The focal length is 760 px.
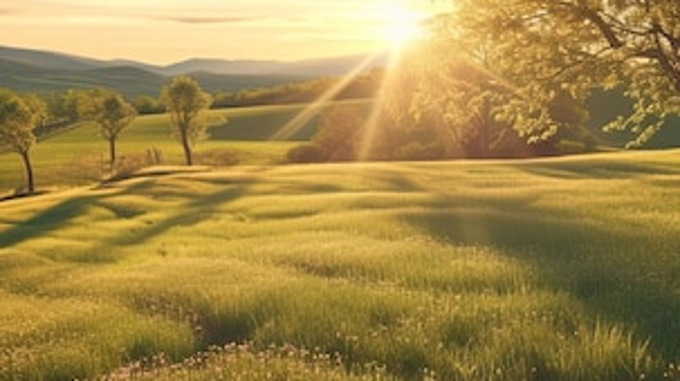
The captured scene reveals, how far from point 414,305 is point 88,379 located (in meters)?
4.50

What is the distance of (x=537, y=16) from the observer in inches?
1012

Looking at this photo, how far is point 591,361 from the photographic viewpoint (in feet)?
24.8

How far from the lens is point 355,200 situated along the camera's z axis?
36222mm

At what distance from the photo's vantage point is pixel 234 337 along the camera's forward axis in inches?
479

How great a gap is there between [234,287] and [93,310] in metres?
2.46

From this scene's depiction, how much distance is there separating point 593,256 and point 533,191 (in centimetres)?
1811

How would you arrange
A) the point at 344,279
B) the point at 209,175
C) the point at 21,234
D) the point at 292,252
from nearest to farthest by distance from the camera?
1. the point at 344,279
2. the point at 292,252
3. the point at 21,234
4. the point at 209,175

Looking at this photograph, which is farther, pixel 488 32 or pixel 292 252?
pixel 488 32

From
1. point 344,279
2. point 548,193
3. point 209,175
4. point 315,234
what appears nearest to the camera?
point 344,279

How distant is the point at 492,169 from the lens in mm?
53140

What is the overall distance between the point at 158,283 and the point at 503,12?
15.2 meters

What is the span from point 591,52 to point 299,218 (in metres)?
13.6

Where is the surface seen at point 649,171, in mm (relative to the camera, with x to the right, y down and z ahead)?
(19597, -1141, 45915)

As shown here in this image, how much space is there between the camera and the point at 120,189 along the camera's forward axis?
2149 inches

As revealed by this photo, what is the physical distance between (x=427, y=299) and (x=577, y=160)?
158 ft

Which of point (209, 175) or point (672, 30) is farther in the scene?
point (209, 175)

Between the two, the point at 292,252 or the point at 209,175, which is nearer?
the point at 292,252

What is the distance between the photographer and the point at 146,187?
5315 centimetres

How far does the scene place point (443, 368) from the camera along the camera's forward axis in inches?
332

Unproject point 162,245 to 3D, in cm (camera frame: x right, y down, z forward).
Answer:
(-621, 191, 2865)

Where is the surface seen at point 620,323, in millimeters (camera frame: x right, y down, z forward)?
(3364, 1610, 8858)

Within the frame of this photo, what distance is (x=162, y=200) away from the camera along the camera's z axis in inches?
1817
